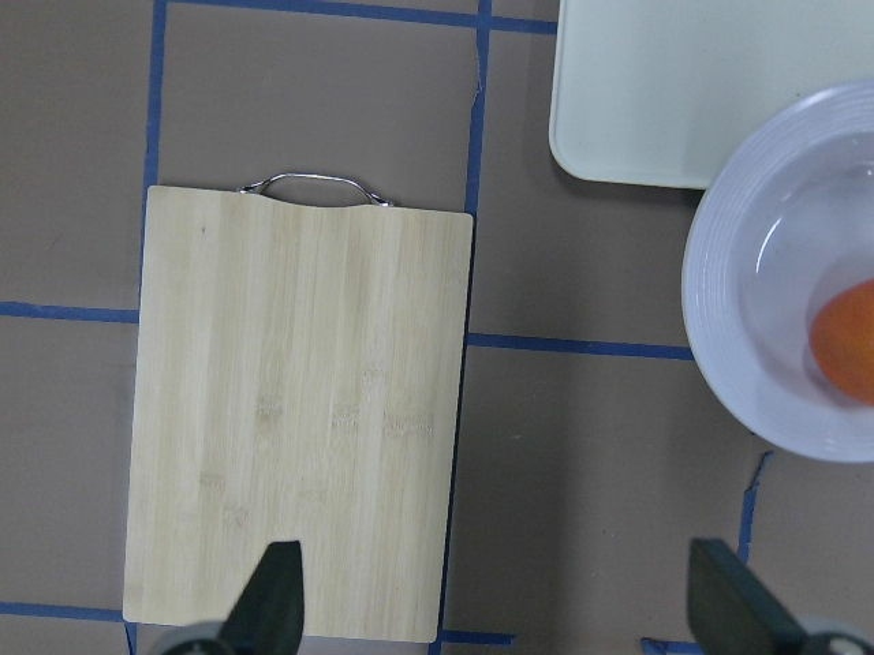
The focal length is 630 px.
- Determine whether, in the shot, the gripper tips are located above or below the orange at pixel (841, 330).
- below
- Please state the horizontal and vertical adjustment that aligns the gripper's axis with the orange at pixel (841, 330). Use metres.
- 0.268 metres right, then 0.027 metres up
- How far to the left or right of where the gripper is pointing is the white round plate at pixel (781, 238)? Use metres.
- 0.232 metres right
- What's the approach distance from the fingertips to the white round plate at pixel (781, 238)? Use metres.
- roughly 0.302 metres
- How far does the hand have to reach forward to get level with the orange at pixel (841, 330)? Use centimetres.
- roughly 28.4 centimetres
